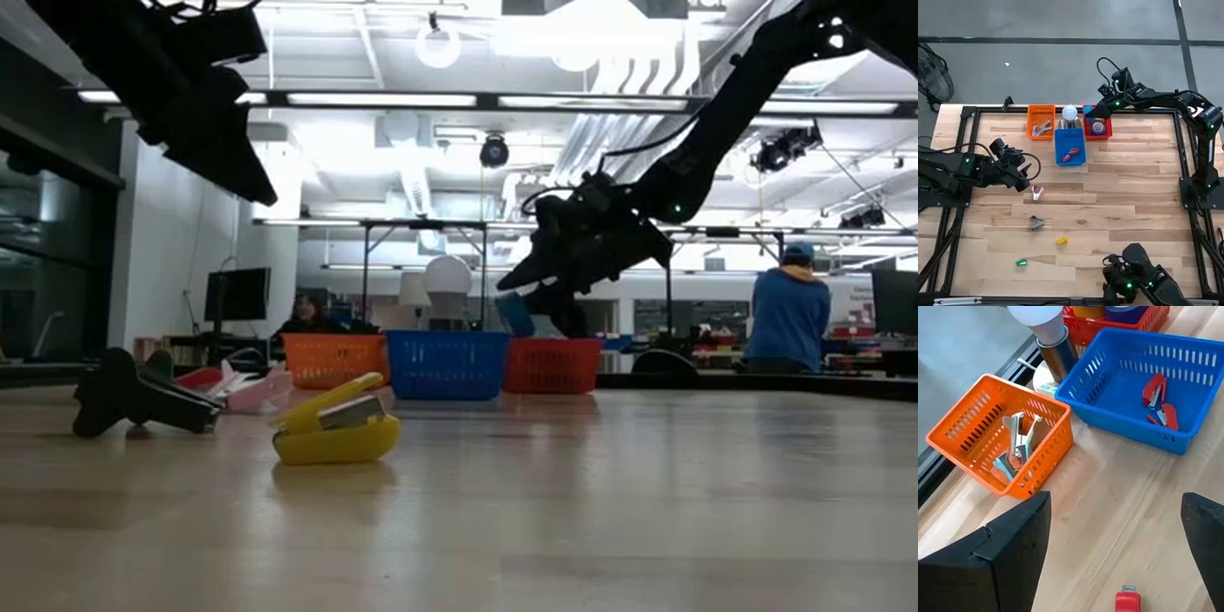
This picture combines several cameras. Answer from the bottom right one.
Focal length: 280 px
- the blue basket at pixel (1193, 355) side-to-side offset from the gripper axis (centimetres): 9.4 to the right
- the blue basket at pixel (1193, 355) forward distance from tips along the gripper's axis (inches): 8.4
